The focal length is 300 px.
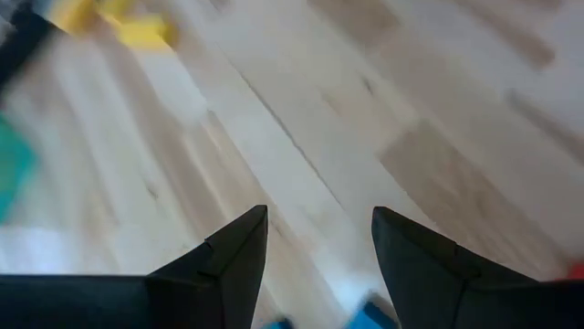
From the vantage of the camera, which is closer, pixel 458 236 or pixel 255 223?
pixel 255 223

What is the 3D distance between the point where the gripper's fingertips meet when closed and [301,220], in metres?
0.130

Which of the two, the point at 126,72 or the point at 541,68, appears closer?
the point at 541,68

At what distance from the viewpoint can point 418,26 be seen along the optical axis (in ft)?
0.764

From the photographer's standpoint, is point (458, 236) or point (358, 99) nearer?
point (458, 236)

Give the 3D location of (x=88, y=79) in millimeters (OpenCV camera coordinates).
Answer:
(-266, -114, 379)

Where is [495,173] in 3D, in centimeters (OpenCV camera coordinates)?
(13.2, 0.4, 19.4)

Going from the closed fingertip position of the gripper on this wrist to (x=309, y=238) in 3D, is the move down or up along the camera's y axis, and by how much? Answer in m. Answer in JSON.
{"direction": "down", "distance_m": 0.037}

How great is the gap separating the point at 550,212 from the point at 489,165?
0.139ft

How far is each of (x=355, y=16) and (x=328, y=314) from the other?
24.3 cm

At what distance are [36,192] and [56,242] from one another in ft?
0.268

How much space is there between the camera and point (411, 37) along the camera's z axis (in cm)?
23.3

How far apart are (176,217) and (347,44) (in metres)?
0.223

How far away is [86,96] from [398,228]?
1.403 feet

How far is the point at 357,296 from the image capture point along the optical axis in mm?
210

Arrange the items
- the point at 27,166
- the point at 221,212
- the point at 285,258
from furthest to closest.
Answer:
the point at 27,166, the point at 221,212, the point at 285,258

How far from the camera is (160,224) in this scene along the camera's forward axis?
289mm

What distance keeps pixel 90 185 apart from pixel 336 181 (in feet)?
0.943

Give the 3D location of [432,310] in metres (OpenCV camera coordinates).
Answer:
(0.032, 0.033, 0.068)

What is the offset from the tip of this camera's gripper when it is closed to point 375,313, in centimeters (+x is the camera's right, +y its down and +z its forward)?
(4.1, 7.4, 7.8)

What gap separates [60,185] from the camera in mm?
358

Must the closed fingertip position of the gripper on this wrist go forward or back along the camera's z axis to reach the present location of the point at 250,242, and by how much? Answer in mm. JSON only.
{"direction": "back", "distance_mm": 32}

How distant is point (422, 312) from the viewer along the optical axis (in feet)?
0.238

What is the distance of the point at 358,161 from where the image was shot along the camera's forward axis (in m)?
0.229

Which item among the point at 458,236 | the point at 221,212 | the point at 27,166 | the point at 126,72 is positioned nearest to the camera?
the point at 458,236

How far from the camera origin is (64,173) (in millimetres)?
360

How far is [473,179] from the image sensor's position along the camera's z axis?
0.648 ft
